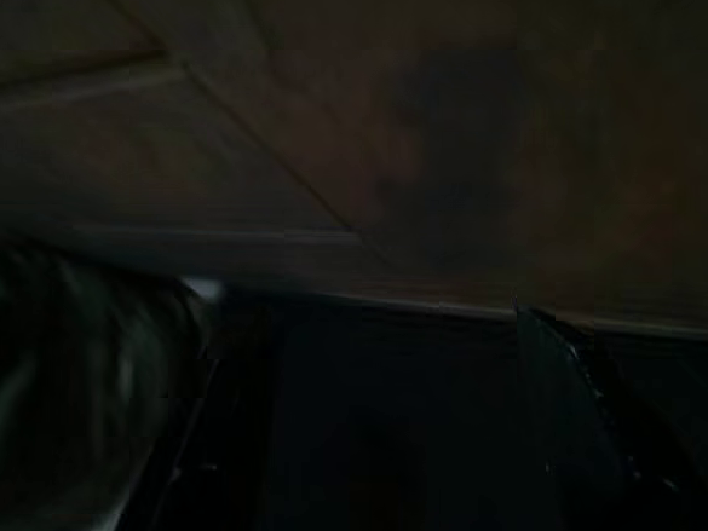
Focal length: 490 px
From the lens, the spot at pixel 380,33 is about 25.0 cm away.
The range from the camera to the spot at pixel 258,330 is 8.9 cm.
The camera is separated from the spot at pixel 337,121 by 33.6 cm.
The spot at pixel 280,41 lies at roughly 27.0 cm from the camera.
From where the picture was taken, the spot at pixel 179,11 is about 26.3 cm away.
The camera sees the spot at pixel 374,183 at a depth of 41.2 cm.
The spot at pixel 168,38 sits 28.5 cm from the camera.
